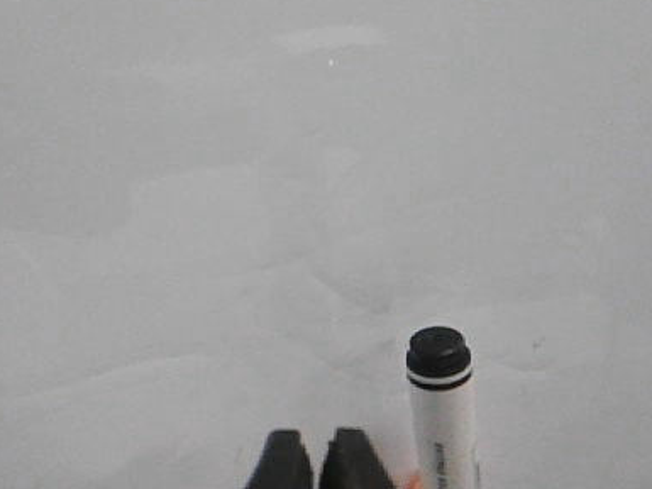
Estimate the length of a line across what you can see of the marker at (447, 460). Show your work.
True size ≈ 1.5 cm
Edge pixels: (418, 464), (477, 458)
Size in pixels = √((477 − 418)² + (464 − 458)²) = 59 px
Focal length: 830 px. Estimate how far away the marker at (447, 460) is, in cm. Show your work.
Depth = focal length × true size ÷ size in pixels = 830 × 1.5 ÷ 59 = 21.1 cm
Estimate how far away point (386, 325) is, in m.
0.21
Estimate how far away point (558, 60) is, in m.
0.21
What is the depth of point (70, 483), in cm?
19.3
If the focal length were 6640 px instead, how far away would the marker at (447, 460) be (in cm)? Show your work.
Depth = focal length × true size ÷ size in pixels = 6640 × 1.5 ÷ 59 = 168.8 cm
